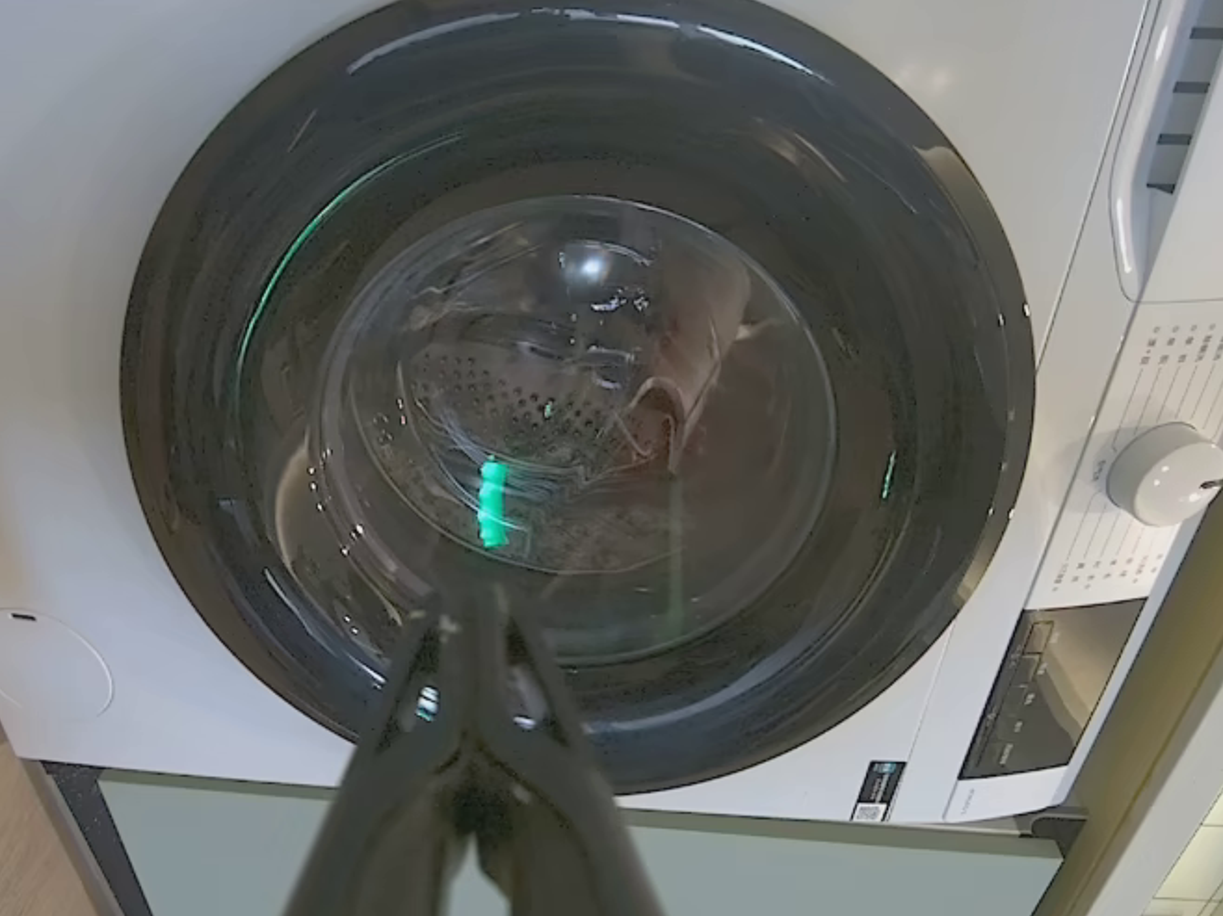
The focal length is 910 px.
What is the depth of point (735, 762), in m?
0.578
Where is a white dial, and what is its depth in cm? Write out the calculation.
Pixel: (1162, 474)
Endpoints: (1134, 515), (1198, 430)
Size in the image = sqrt((1198 - 1134)^2 + (515 - 430)^2) = 106 px
True size ≈ 5.4 cm
Depth = focal length * true size / size in the image = 910 * 5.4 / 106 = 46.4 cm
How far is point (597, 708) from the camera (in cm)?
58.4
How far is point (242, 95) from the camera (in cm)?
42.9
